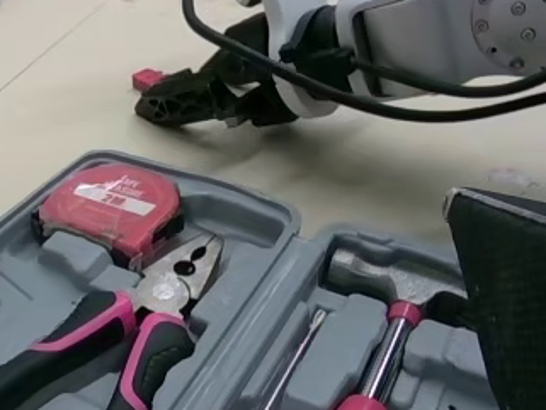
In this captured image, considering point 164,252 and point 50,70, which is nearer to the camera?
point 164,252

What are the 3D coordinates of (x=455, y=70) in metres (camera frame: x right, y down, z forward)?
(0.080, -0.059, 0.317)

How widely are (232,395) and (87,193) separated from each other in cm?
13.6

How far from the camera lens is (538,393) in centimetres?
7.9

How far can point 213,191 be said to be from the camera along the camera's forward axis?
0.312m

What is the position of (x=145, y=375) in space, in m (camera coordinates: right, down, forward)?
(-0.042, 0.056, 0.214)

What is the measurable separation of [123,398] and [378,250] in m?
0.123

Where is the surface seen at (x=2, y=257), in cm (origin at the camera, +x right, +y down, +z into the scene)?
(-11.9, 2.3, 28.0)

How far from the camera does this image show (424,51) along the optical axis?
31.8 centimetres

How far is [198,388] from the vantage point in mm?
209

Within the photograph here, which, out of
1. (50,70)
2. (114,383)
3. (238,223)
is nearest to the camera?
(114,383)

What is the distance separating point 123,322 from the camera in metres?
0.235

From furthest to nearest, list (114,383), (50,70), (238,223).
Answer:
(50,70) → (238,223) → (114,383)

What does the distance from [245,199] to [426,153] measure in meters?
0.136

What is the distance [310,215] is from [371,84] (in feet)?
0.228

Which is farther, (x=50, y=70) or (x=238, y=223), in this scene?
(x=50, y=70)

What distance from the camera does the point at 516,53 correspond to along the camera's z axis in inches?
11.82

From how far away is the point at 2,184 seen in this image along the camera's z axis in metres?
0.352

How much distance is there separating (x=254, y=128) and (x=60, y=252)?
182 mm

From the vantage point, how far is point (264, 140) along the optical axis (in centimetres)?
40.7

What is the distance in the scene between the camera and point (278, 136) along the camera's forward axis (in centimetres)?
41.0

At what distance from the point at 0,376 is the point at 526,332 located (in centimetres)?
17.3
